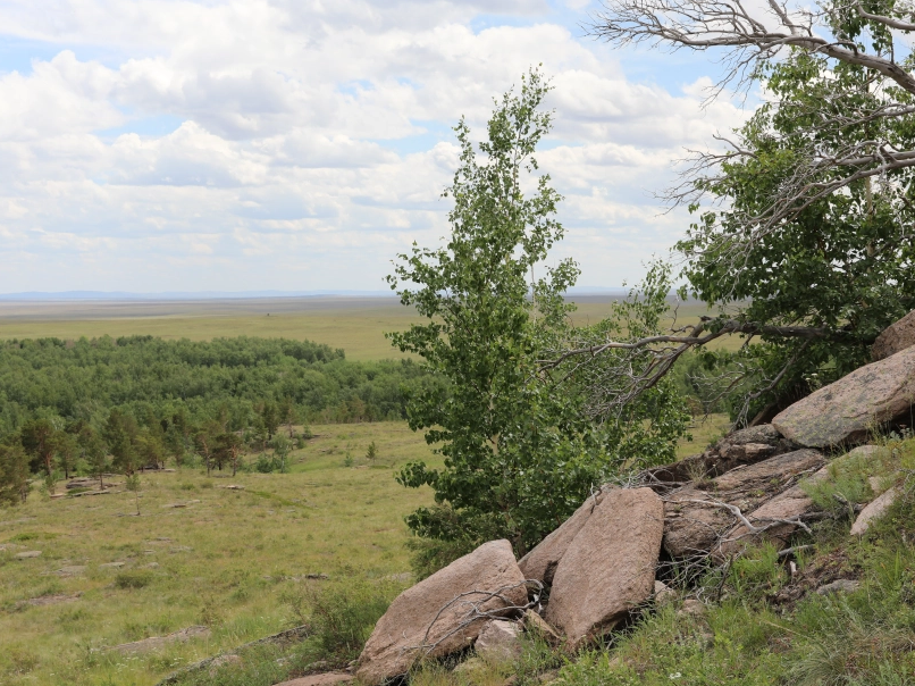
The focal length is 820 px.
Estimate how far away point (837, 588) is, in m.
6.664
